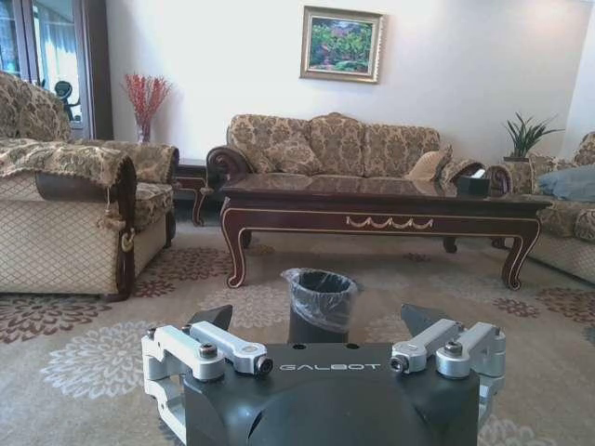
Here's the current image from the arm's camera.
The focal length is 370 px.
extra depth of the surface at (x=297, y=257) over the surface at (x=63, y=334) - 3 feet
depth to the surface at (x=403, y=257) - 8 feet
distance from camera to the surface at (x=471, y=308) - 6 feet
